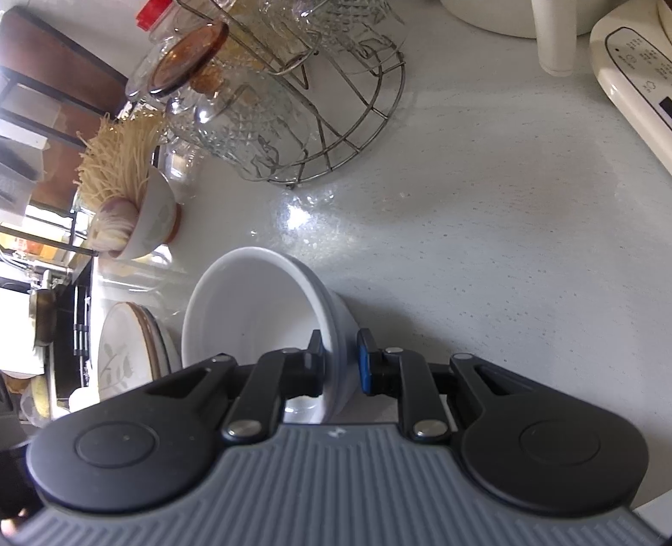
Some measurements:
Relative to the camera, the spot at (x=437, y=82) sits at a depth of 194 millimetres.
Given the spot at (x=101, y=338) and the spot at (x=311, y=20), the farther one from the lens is the spot at (x=101, y=338).
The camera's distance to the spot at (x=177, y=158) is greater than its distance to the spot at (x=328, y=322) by 254 millimetres.
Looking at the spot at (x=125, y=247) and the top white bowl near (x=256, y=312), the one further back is the spot at (x=125, y=247).
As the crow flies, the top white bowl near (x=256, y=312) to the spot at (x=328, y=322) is 82 millimetres.
